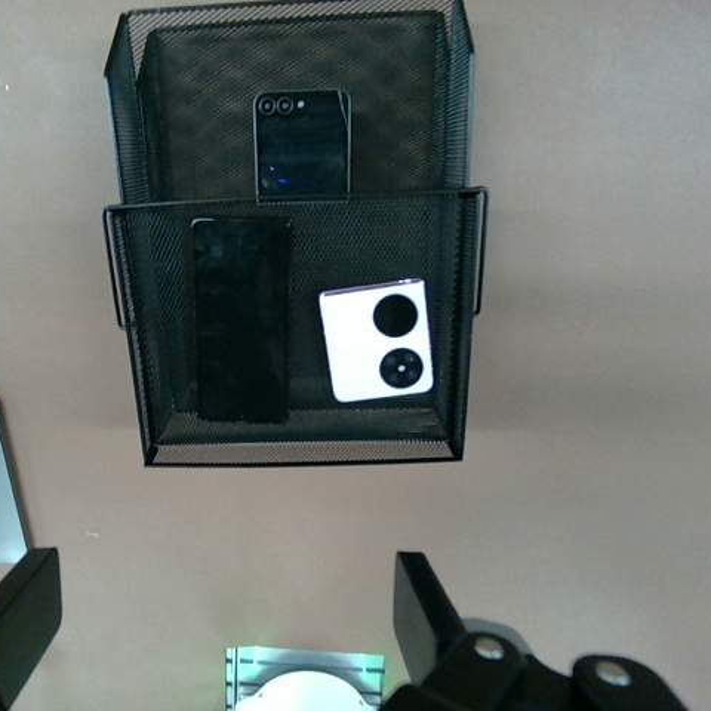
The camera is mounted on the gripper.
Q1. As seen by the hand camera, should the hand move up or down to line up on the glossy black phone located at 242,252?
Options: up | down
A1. up

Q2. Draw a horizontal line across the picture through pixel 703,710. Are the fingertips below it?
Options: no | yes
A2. no

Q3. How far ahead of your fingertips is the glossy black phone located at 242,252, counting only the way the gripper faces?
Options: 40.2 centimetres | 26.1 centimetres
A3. 26.1 centimetres

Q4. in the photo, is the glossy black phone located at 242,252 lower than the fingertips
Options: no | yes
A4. no

